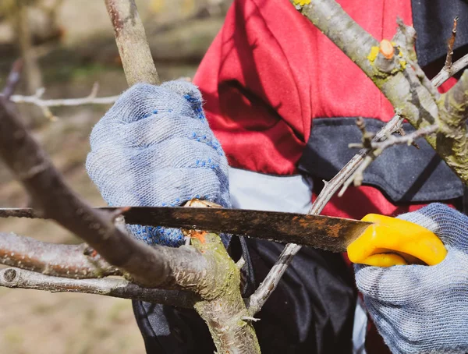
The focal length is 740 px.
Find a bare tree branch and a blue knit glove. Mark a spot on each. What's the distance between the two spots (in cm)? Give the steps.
Bare tree branch: pixel (314, 209), depth ≈ 55.4 cm
Blue knit glove: pixel (157, 154), depth ≈ 55.4 cm
Difference in the image plane ≈ 12.4 cm
Depth difference = 55.4 − 55.4 = 0.0 cm
Straight-line distance = √(difference in the image plane² + depth difference²) = √(12.4² + 0.0²) = 12.4 cm
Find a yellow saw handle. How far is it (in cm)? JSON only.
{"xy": [395, 243], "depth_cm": 54.7}
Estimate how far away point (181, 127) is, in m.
0.560
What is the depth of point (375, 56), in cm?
48.5
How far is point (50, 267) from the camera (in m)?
0.433
